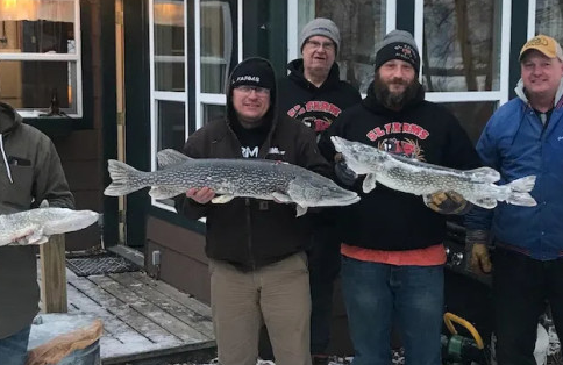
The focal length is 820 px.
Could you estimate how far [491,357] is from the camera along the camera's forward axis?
4.64 m

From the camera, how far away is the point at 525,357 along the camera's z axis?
13.4 ft

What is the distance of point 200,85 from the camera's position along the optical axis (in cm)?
618

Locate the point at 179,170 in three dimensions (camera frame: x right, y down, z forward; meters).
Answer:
(-0.43, -0.05, 3.47)

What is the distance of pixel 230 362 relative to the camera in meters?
3.89

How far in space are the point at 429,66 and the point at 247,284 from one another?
277cm

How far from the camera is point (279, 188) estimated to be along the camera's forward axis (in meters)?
3.45

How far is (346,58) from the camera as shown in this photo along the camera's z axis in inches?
223

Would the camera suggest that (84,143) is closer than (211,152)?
No

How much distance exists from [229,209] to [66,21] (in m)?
4.37

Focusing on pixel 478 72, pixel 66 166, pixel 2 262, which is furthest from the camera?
pixel 66 166

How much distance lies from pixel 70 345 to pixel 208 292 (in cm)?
258

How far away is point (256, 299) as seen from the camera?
3867 millimetres

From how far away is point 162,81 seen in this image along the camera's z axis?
274 inches

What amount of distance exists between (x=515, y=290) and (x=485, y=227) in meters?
0.34

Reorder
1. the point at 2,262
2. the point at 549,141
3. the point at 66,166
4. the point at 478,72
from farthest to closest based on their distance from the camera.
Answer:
the point at 66,166, the point at 478,72, the point at 549,141, the point at 2,262

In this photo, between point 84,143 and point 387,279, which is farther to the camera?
point 84,143

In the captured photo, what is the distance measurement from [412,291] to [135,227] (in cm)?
434

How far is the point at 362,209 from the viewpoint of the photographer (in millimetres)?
4011

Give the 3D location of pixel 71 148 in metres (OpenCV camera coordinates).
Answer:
(-1.95, -0.32, 7.63)

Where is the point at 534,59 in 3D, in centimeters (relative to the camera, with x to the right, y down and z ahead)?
(120, -58, 389)

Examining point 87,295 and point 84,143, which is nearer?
point 87,295

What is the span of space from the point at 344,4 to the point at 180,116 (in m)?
1.76
